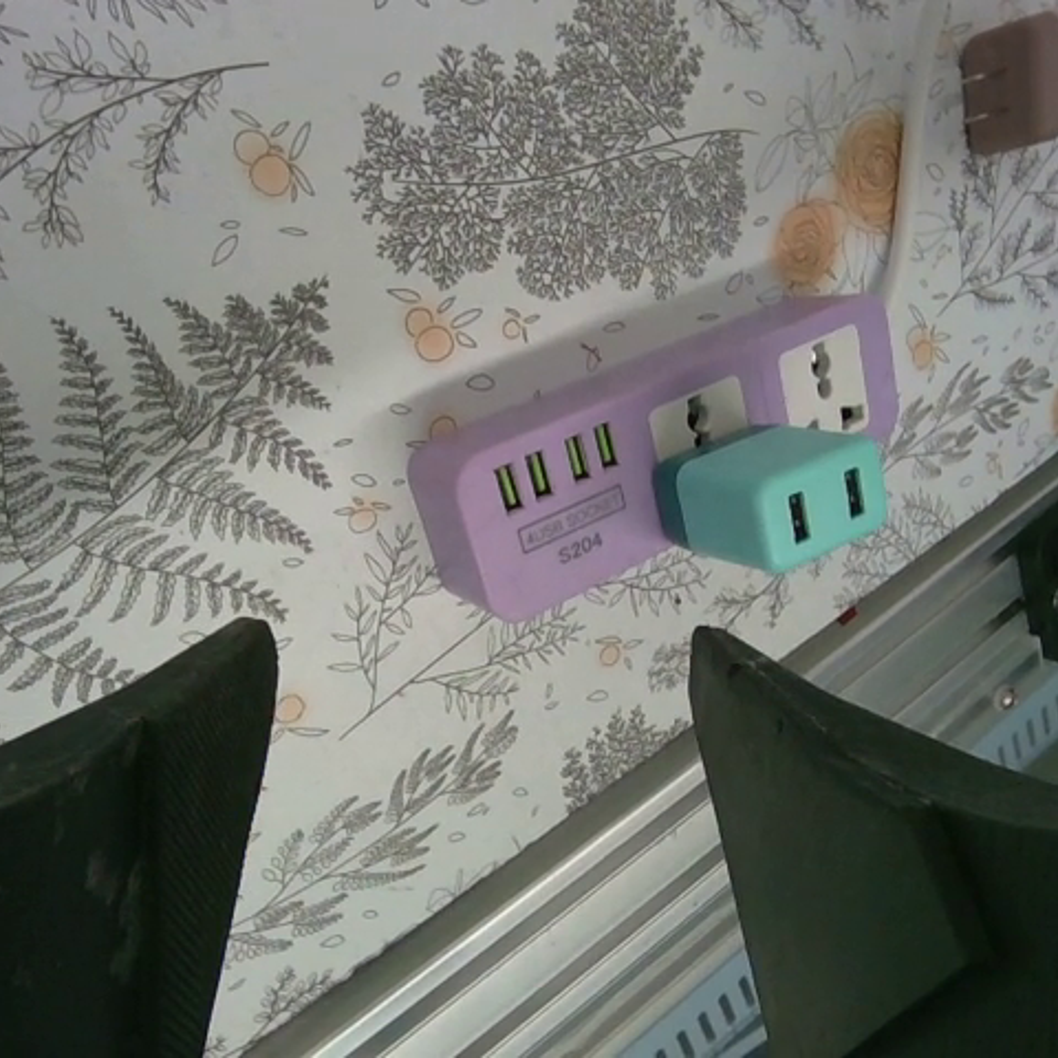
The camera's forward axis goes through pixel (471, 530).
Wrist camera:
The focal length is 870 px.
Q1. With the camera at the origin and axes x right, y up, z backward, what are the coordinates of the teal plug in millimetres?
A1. (70, 8, -203)

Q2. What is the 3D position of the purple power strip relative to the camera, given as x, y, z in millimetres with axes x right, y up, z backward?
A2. (12, -6, -228)

